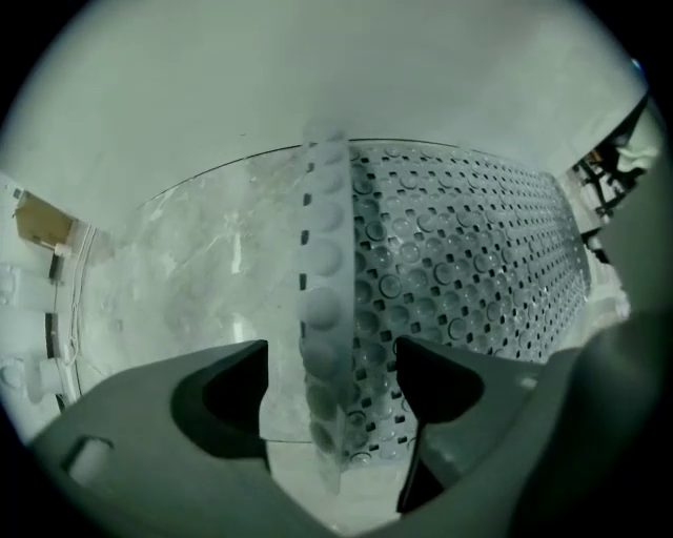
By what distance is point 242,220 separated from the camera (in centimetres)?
15.2

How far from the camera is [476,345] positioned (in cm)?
11.6

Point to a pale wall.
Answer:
(314, 84)
